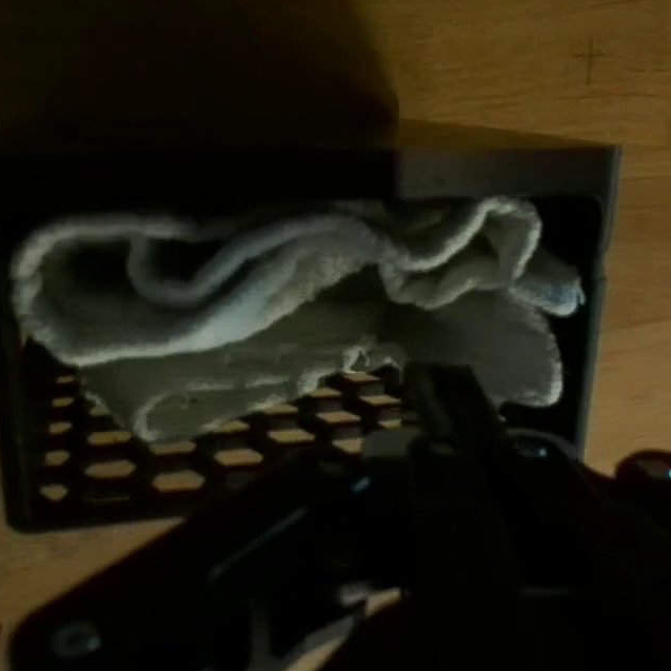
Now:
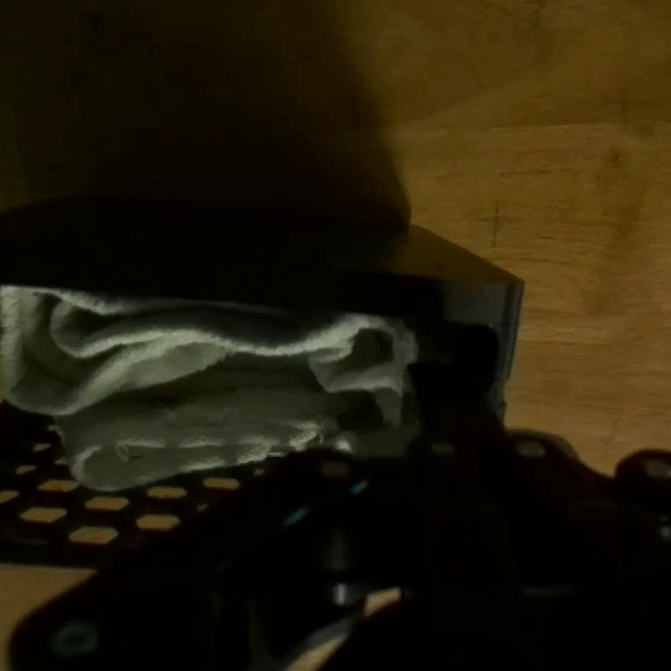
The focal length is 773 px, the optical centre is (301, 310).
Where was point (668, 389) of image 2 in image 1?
out of view
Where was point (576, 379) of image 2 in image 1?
[663, 213]
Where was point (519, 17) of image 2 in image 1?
out of view
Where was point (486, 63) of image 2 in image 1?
out of view
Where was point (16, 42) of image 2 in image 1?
out of view
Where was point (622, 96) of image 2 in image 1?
out of view
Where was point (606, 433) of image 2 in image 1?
out of view
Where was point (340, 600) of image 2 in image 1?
on the gripper
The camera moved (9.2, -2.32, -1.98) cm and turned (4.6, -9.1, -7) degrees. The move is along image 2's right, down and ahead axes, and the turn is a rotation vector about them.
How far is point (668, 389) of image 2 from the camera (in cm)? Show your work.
Same point in image 1: out of view, so can't triangulate
Estimated depth ≈ 32.5 cm
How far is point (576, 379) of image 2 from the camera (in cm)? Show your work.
Same point in image 1: (663, 213)
Lens distortion: small
Corrected for the turn = (663, 213) rotated by (-4.6, 9.1, 7) degrees = (830, 326)
Parallax in x = 830 - 576 = 254 px
Pixels from centre = 830 - 301 = 529 px
Depth = (focal length × move right - pixels from centre × move ahead) / parallax = (773 × 9.2 - 529 × (-1.98)) / 254 = (7111.6 - (-1047.42)) / 254 = 8159.02 / 254 = 32.1 cm
